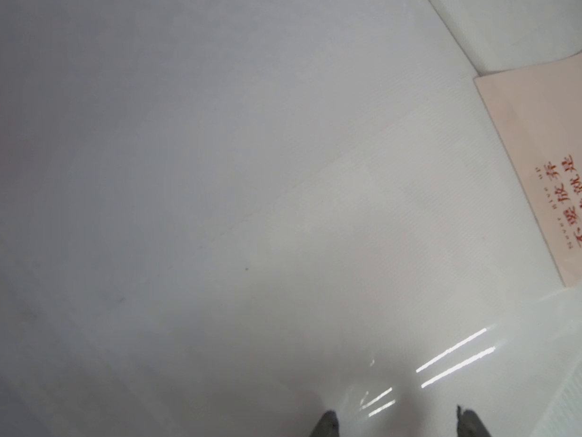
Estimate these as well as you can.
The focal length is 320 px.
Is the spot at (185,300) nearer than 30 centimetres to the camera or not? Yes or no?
yes

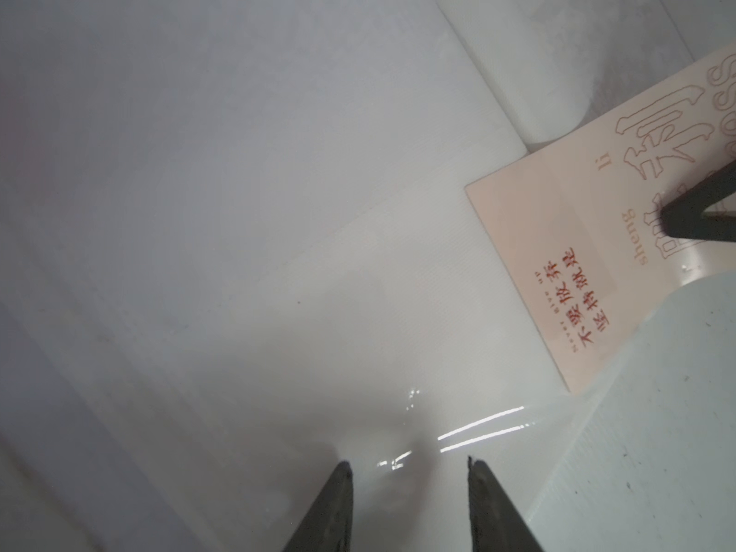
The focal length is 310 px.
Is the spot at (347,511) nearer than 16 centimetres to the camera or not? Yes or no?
yes

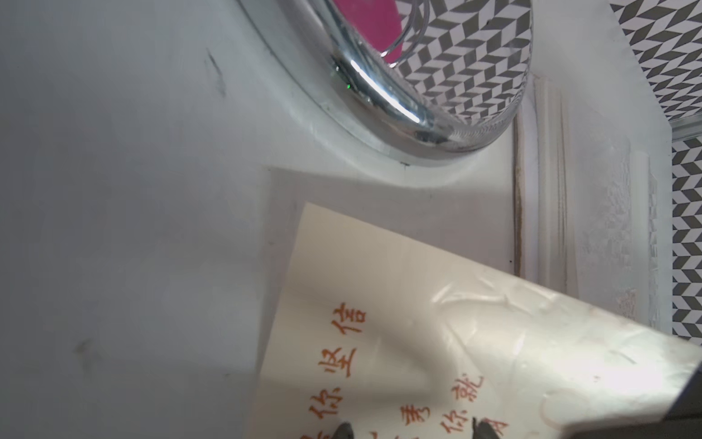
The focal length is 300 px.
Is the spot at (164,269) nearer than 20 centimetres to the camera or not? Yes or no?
yes

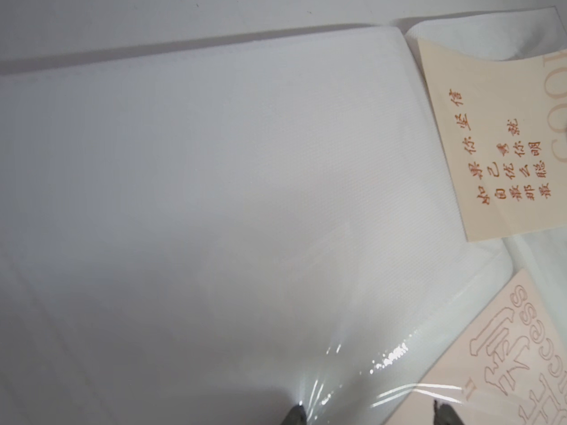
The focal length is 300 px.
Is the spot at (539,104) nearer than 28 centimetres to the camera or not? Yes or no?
yes

